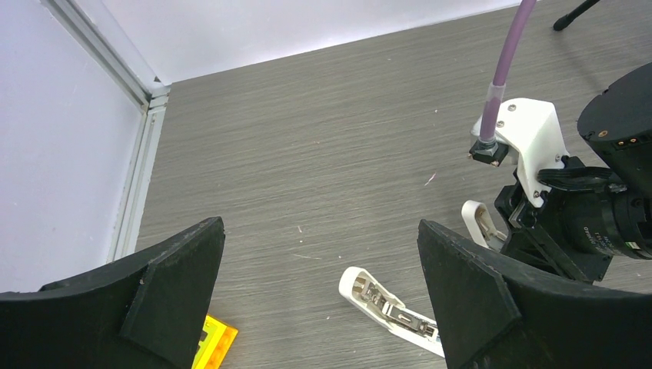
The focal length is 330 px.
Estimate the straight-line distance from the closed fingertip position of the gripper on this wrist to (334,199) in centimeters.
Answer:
30.8

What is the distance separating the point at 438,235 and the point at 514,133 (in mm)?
162

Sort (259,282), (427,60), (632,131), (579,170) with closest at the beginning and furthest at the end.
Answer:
(632,131), (579,170), (259,282), (427,60)

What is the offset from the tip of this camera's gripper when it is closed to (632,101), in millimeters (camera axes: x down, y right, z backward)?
(-61, 160, -19)

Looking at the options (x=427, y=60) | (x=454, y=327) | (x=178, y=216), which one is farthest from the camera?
(x=427, y=60)

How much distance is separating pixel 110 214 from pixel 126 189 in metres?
0.051

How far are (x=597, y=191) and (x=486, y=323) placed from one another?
19.4 cm

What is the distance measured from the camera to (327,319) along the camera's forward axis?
0.376 meters

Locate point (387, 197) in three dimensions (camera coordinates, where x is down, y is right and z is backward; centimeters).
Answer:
(1.6, 8.3, -44.4)

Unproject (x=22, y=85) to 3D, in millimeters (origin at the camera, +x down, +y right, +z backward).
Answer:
(-133, -405, -440)

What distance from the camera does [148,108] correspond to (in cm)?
66.7

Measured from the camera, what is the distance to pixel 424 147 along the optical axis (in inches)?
18.66

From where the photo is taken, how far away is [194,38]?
2.000 ft

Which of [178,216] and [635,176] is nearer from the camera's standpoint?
[635,176]

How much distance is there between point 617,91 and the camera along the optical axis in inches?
7.07

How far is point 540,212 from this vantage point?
0.244 meters

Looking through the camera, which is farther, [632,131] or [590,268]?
[590,268]

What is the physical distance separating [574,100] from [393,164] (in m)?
0.276

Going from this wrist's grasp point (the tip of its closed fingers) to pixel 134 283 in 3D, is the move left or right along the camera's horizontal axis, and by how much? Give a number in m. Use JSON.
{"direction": "left", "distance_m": 0.044}

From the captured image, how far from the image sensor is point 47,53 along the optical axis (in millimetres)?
486

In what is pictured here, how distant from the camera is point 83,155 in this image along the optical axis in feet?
1.715

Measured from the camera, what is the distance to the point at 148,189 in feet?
1.726

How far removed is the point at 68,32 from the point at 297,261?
524 millimetres

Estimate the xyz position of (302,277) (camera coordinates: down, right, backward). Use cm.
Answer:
(11.3, -2.9, -40.7)

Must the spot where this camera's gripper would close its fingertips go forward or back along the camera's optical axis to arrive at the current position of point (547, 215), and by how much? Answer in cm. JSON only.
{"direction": "forward", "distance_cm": 9.5}

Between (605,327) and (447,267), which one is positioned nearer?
(605,327)

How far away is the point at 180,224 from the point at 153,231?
4.2 cm
